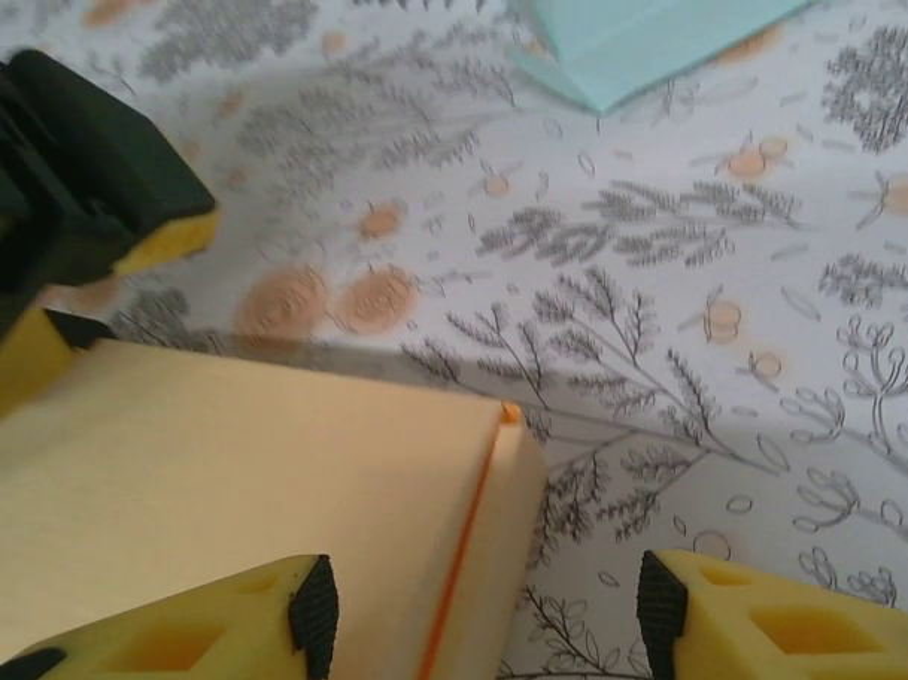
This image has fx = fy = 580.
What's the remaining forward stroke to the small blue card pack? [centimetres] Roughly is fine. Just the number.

20

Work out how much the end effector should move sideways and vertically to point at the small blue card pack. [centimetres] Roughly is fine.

right by 6 and up by 9

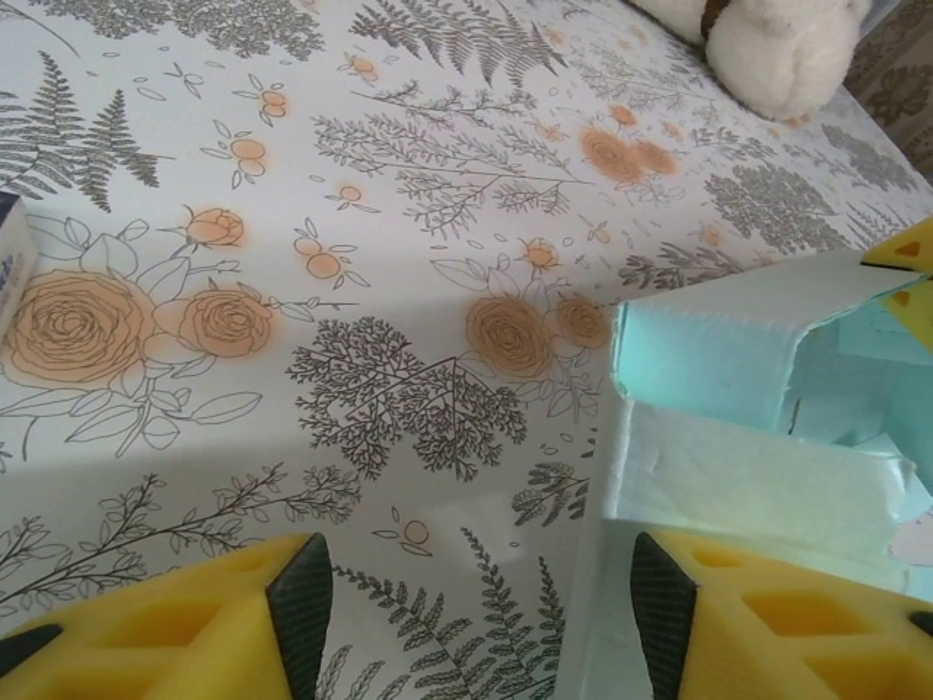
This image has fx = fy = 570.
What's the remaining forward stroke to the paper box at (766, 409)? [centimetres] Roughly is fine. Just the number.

2

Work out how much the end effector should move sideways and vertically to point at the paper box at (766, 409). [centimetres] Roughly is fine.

right by 5 and up by 2

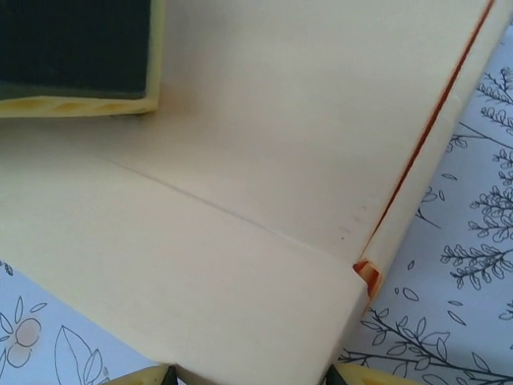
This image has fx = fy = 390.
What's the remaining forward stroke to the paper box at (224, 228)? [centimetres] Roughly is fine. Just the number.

2

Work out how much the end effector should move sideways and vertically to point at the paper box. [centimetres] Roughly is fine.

left by 1 and up by 3

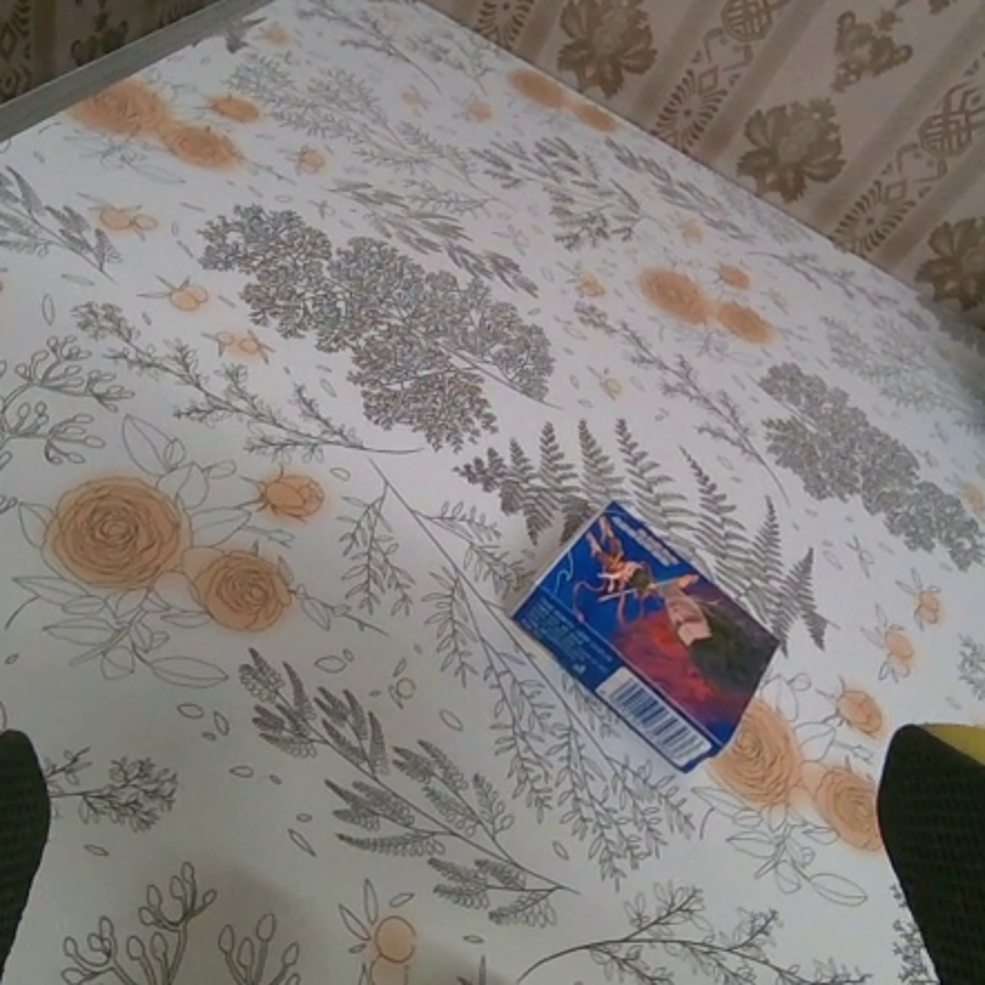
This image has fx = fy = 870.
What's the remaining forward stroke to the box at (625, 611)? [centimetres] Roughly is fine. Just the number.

15

